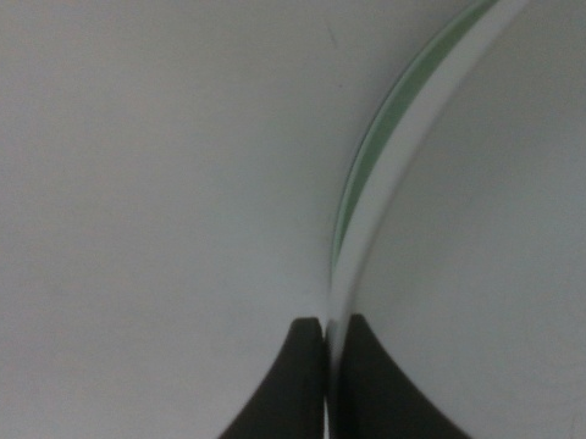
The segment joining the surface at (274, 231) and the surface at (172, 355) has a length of 53 mm.
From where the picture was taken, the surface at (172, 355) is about 183 mm away.
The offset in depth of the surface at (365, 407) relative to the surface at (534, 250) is -75 mm.
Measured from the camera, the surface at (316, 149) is 179 mm away.
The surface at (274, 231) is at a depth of 181 mm.
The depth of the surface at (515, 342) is 168 mm.
